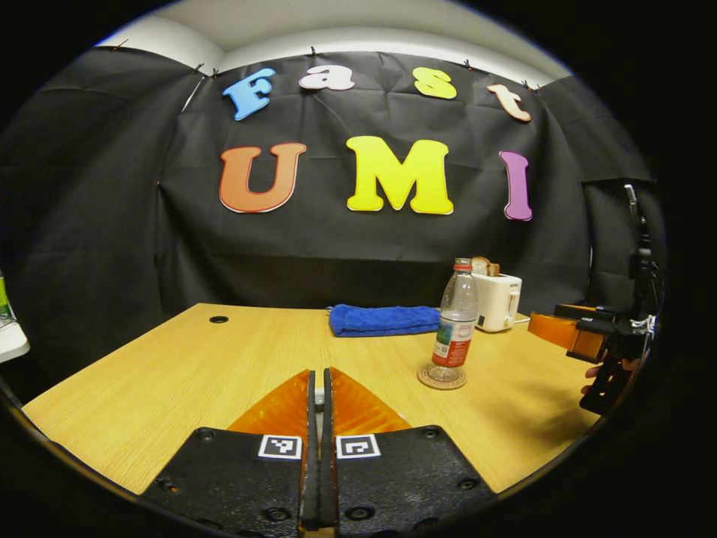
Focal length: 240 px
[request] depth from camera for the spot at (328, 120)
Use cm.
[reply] 68.8
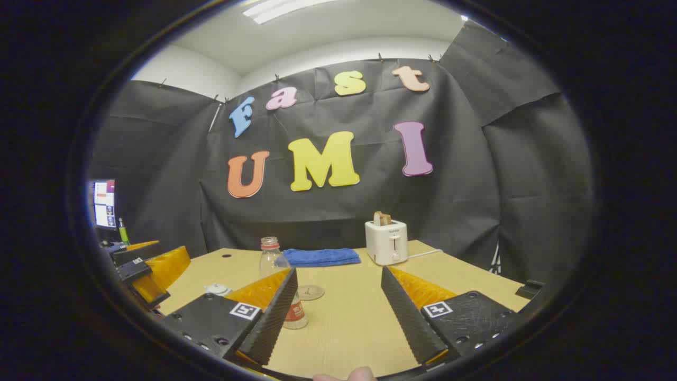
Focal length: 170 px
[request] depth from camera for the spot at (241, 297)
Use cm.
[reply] 8.4
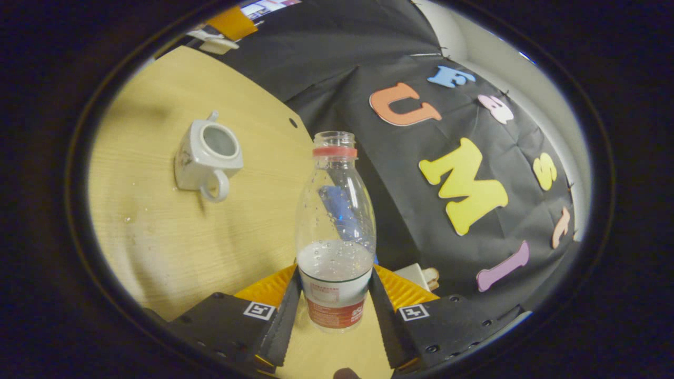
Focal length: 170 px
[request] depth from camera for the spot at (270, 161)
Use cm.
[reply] 33.0
